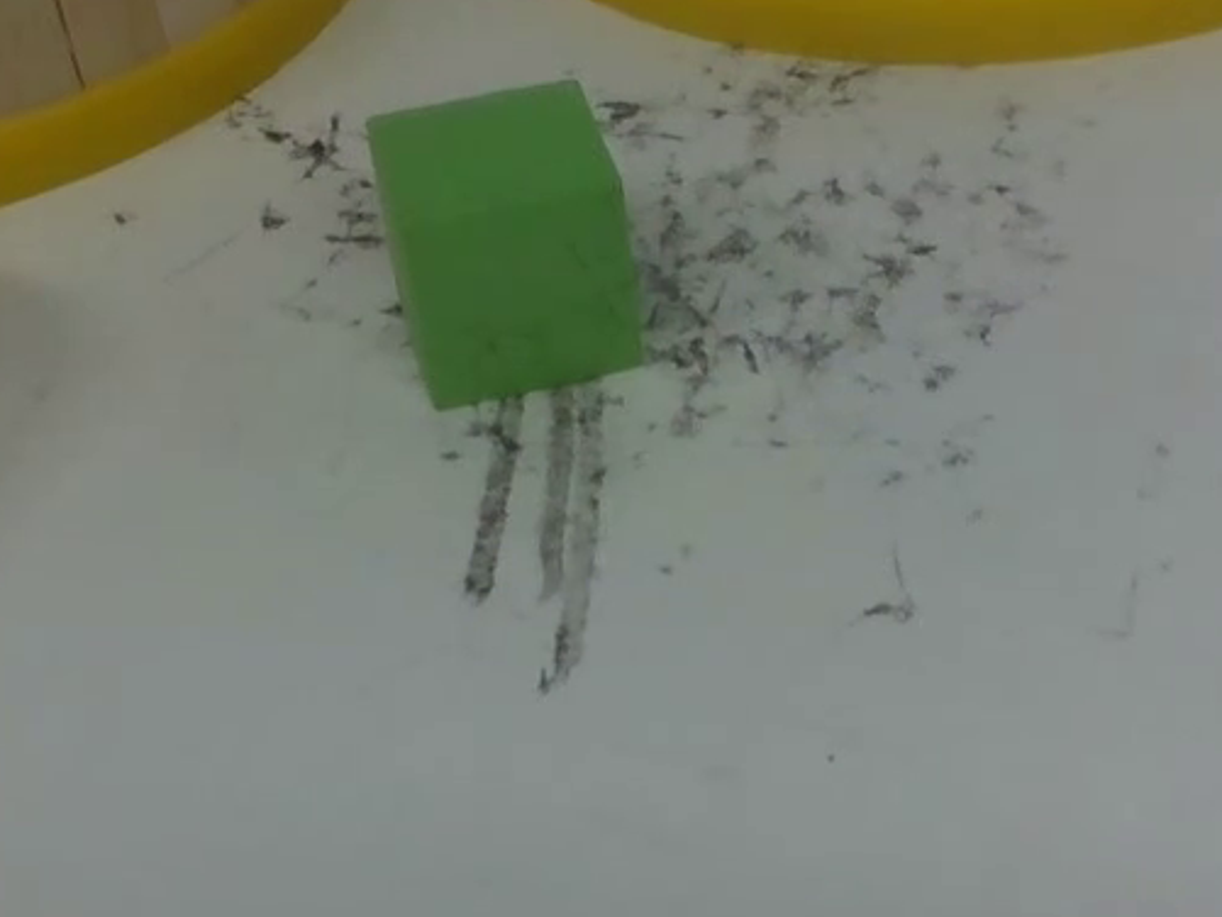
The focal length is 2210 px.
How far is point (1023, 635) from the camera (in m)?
0.30
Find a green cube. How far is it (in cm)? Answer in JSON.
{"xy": [498, 181], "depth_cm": 33.5}
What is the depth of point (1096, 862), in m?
0.27
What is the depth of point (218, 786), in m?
0.29
